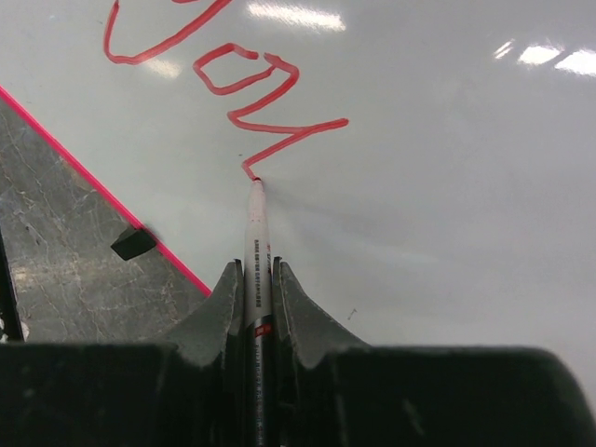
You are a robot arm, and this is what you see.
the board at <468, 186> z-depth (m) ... 0.164
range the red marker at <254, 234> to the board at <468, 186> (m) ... 0.087
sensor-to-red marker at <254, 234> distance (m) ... 0.150
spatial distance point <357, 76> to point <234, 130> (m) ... 0.057
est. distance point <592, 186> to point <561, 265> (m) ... 0.037
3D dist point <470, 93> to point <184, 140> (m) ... 0.119
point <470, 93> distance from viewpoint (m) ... 0.146
